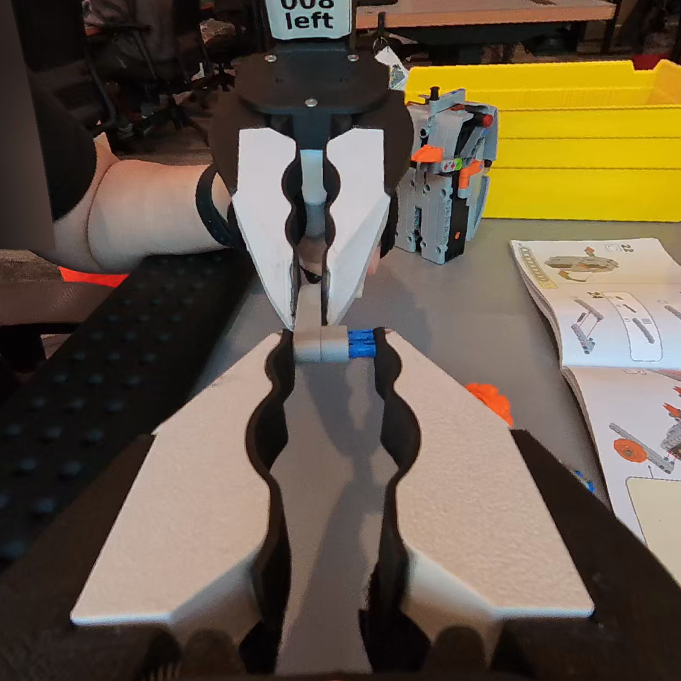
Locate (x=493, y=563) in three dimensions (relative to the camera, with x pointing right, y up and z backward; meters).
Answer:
(0.022, -0.032, -0.067)

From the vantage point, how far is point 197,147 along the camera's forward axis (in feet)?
10.990

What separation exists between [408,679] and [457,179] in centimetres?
37.9

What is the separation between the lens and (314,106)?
0.228 metres

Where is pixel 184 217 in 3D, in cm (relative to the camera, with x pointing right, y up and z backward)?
(-12.1, 9.2, -38.2)

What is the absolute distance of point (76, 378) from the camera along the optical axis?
286 mm

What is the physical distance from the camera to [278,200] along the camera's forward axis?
7.82 inches

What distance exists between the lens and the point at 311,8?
236 millimetres

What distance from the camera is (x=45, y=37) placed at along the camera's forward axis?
81.98 inches

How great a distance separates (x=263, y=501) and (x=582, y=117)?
456mm

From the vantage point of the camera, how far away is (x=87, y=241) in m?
0.430

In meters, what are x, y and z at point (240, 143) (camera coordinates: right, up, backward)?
(-0.044, 0.085, -0.219)

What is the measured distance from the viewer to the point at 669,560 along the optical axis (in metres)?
0.198

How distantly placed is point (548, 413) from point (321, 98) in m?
0.203

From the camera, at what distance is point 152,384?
279 mm
